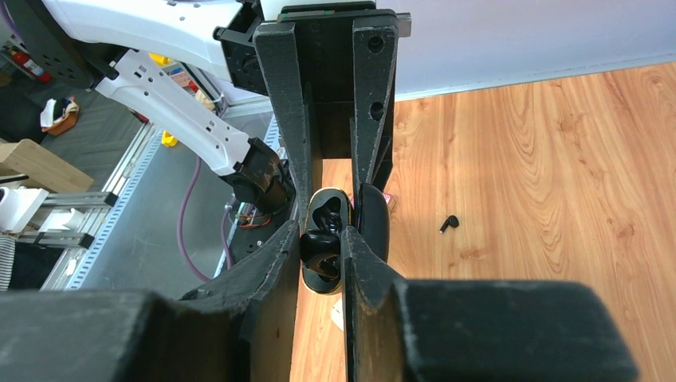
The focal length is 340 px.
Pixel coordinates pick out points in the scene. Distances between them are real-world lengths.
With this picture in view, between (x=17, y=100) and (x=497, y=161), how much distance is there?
4.260 m

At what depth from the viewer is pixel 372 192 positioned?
0.162 m

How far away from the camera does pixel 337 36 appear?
0.567 ft

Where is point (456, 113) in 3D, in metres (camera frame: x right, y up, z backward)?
(0.220, 0.137, -0.616)

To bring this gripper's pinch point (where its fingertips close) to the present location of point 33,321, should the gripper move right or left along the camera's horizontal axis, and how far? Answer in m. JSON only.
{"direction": "left", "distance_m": 0.022}

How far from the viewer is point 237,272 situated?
9.1 centimetres

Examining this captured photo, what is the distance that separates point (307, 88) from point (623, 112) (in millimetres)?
553

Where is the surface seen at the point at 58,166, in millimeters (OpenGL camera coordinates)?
(-1925, 156, -2361)

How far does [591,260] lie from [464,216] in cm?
16.0

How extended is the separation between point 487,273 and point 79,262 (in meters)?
0.822

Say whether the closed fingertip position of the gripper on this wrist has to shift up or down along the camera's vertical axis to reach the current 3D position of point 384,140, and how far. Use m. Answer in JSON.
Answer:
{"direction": "up", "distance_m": 0.048}

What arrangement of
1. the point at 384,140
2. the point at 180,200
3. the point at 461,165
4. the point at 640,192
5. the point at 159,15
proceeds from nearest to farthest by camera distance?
the point at 384,140, the point at 159,15, the point at 640,192, the point at 461,165, the point at 180,200

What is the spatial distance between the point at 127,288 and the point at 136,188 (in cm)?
27.2

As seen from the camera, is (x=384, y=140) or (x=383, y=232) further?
(x=384, y=140)

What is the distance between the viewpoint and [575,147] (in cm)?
50.3

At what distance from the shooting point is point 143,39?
319mm

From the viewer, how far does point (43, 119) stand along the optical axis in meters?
3.245

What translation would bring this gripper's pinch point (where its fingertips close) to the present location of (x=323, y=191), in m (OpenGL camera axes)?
(0.000, 0.017, -0.030)

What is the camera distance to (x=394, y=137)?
0.636 m

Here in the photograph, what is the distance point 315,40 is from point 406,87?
0.607m

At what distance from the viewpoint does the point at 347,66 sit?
0.605ft

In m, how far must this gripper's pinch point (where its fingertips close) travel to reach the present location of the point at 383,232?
0.028

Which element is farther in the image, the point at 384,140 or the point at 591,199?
the point at 591,199

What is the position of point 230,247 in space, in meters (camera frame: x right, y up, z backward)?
(-0.189, -0.106, -0.624)

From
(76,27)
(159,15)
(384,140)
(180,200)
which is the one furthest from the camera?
(180,200)

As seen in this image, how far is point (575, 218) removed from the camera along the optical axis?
44.8 centimetres

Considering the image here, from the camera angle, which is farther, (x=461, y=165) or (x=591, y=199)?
(x=461, y=165)
